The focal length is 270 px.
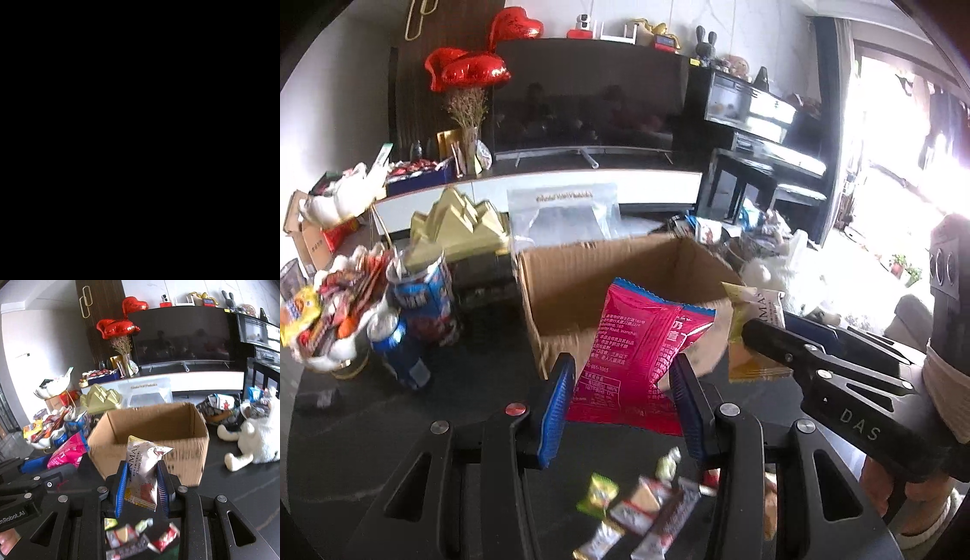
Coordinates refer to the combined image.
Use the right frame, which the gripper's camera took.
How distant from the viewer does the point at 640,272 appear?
0.378 m

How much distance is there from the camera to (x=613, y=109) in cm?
132.1

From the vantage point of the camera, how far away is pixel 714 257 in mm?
326

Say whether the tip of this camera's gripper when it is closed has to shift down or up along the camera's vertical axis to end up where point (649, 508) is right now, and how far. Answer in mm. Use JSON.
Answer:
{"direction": "down", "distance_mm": 195}

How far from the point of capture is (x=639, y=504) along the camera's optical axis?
0.705 ft

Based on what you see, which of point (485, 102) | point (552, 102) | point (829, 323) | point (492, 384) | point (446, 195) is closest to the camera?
point (492, 384)

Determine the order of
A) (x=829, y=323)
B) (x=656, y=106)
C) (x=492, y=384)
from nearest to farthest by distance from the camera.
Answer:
(x=492, y=384), (x=829, y=323), (x=656, y=106)

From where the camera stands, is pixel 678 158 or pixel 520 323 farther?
pixel 678 158

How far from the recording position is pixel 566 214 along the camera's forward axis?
0.459 meters

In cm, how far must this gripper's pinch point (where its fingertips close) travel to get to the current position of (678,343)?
3.1

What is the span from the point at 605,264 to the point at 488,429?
0.292 m

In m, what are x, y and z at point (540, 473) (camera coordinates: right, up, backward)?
(-0.092, -0.204, -0.237)

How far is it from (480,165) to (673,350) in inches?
59.42

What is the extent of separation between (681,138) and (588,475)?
1.890 meters

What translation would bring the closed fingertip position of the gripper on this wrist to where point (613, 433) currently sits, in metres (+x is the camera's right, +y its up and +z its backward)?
(-0.009, -0.135, -0.159)

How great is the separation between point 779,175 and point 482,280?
1950 mm

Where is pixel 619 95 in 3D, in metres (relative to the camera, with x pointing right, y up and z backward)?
(-0.008, 1.187, -1.265)

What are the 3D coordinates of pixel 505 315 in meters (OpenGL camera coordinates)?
(-0.179, -0.035, -0.379)

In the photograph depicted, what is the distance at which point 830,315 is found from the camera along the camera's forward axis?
1.500 feet

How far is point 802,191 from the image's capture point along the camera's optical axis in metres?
1.511

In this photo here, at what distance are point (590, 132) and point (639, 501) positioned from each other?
5.546 ft

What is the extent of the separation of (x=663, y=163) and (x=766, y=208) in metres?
0.778

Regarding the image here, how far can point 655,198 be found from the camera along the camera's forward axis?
149.8 centimetres

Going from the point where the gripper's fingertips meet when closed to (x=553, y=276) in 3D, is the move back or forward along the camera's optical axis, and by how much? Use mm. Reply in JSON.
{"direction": "forward", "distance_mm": 195}

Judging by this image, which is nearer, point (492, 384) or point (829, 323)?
point (492, 384)

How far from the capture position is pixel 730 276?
303mm

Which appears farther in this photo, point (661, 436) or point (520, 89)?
point (520, 89)
